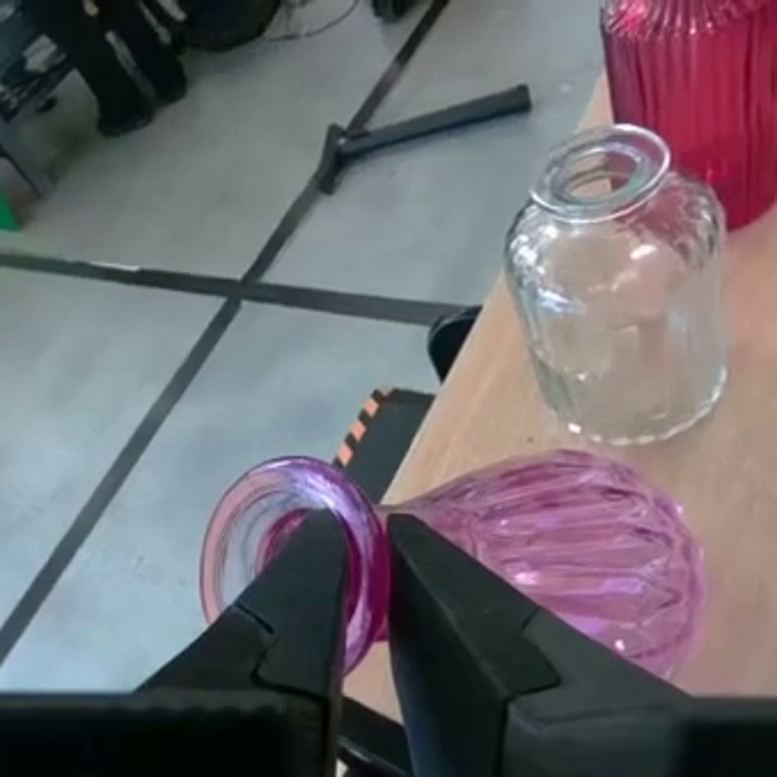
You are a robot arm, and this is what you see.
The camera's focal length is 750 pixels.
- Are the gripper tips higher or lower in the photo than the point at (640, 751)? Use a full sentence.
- The gripper tips are higher in the photo.
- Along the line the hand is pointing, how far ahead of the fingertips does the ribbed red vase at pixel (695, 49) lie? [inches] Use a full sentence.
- The remaining forward travel before the fingers are even with the ribbed red vase at pixel (695, 49) is 6.7 in.
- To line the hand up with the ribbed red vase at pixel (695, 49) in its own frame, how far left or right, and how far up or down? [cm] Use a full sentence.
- The alignment correction needed for the ribbed red vase at pixel (695, 49) in the end effector's frame is 11.6 cm right and 8.7 cm up.
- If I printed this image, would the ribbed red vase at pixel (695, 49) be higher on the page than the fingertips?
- Yes.
